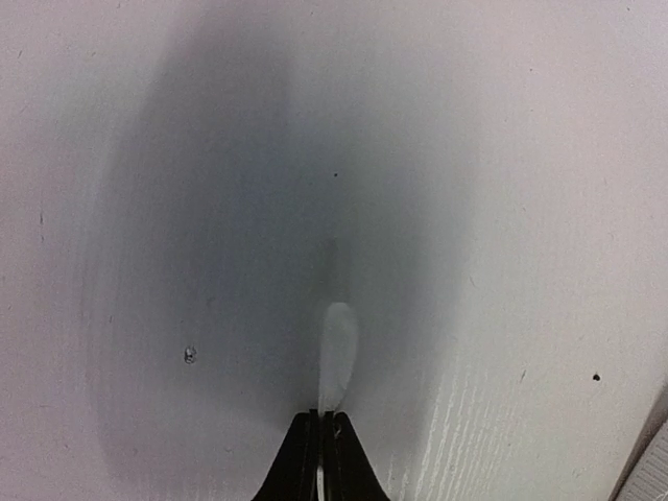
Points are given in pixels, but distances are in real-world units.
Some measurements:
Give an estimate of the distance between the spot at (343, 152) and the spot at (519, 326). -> 81 millimeters
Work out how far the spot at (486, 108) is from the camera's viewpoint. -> 106 millimeters
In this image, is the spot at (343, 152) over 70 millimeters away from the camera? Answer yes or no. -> yes
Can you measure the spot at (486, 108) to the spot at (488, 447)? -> 119 millimeters
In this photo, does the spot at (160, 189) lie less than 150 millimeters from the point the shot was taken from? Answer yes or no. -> yes
